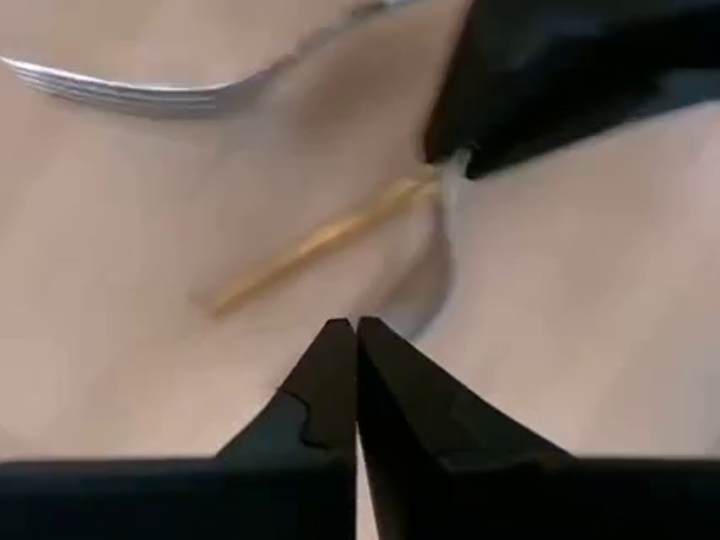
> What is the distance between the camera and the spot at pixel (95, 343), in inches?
roughly 5.8 inches
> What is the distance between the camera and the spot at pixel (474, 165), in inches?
roughly 6.0 inches
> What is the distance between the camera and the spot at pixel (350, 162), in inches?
roughly 6.4 inches
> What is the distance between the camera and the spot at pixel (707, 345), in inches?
roughly 8.1 inches
